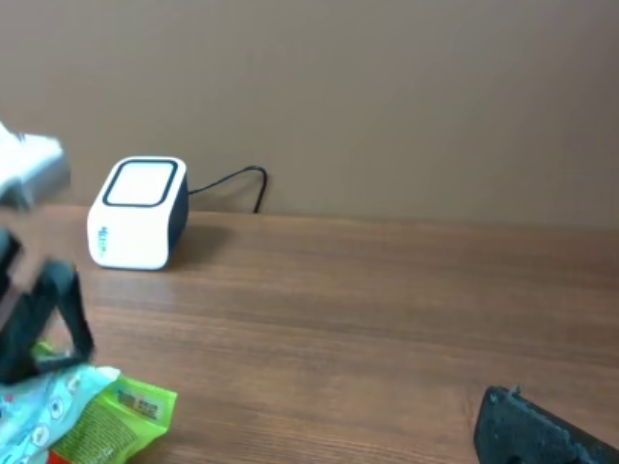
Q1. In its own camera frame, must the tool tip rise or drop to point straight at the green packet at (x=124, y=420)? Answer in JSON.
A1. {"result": "down"}

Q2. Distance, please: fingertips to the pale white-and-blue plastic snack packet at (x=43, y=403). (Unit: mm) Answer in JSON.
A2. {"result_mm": 228}

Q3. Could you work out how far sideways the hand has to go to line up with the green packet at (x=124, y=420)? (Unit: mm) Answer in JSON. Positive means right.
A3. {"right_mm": -70}

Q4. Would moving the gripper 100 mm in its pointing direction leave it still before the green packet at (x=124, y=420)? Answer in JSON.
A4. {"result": true}

